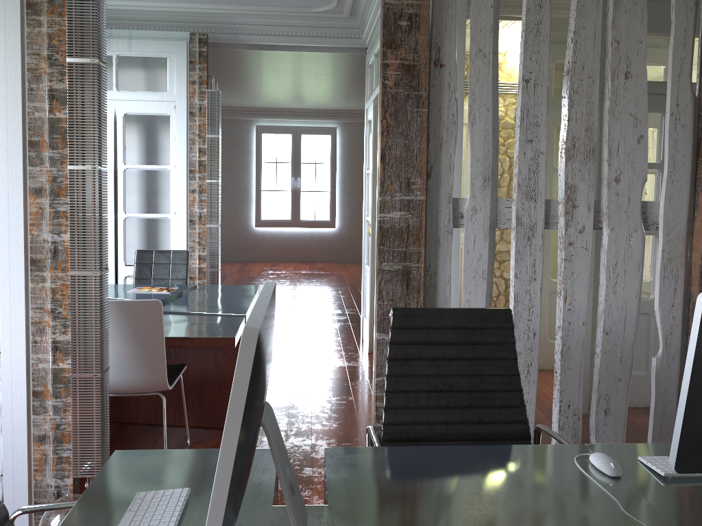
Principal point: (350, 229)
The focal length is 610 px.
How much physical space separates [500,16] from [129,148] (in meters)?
3.51

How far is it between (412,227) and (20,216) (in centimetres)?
149

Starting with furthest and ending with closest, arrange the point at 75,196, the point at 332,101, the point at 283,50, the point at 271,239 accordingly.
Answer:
the point at 271,239 > the point at 332,101 > the point at 283,50 > the point at 75,196

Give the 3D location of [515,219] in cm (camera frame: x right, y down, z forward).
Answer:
(64, -4, 238)

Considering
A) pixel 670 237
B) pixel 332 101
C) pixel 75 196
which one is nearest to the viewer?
pixel 75 196

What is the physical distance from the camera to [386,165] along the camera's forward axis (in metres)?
2.29

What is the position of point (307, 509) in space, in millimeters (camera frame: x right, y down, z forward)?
(-93, 598, 1295)

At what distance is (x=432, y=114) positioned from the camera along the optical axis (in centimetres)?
233

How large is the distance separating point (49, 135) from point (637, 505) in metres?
2.22

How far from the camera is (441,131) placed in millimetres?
2334

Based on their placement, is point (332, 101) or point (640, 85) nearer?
point (640, 85)

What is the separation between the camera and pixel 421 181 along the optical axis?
2.30 meters

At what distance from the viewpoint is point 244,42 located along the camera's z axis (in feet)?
18.5

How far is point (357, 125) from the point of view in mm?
11998

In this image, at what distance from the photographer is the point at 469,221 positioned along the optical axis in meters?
2.37

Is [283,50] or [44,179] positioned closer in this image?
[44,179]

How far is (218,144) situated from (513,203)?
360 cm

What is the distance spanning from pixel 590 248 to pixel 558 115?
2.65 metres

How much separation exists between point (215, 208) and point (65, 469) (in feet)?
10.8

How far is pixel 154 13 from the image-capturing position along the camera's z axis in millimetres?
5457

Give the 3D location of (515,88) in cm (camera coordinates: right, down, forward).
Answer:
(159, -137, 587)

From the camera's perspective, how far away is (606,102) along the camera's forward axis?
2383 millimetres

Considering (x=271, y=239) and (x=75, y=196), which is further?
(x=271, y=239)
